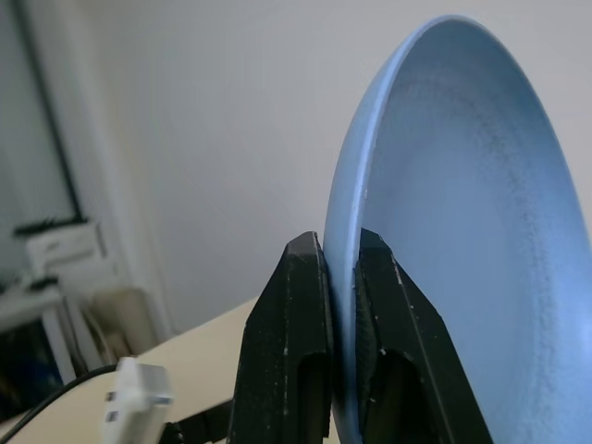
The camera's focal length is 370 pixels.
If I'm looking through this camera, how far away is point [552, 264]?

About 18.8 centimeters

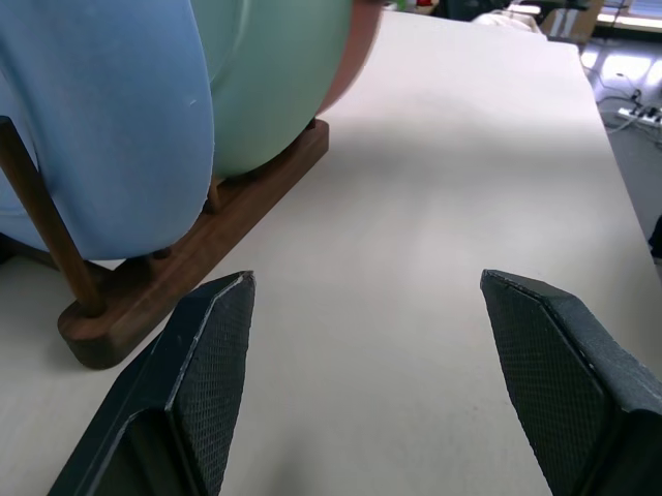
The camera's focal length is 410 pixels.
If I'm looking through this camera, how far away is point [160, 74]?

About 10.5 centimeters

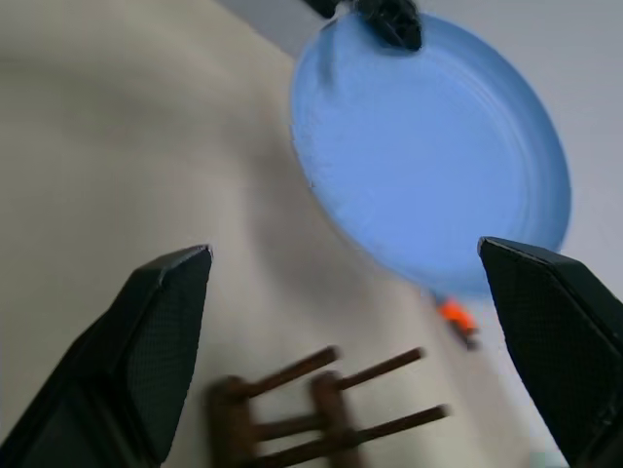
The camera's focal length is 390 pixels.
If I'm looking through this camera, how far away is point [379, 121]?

About 25.5 centimeters

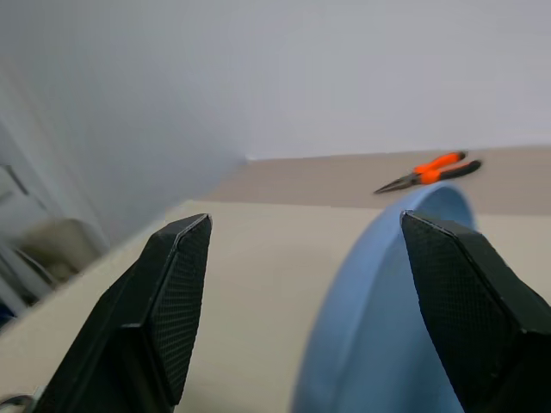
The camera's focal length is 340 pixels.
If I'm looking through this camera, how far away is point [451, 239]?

About 7.4 centimeters

